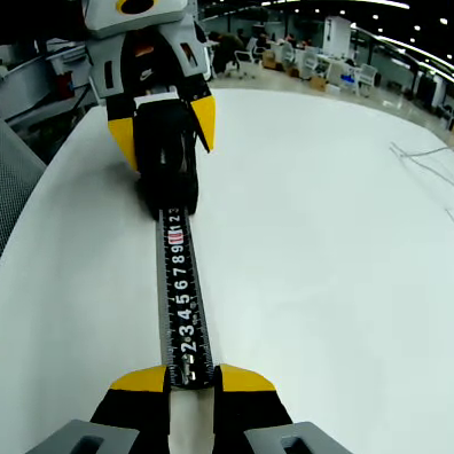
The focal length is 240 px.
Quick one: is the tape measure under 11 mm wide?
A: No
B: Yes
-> A
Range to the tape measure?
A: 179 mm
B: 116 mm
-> B
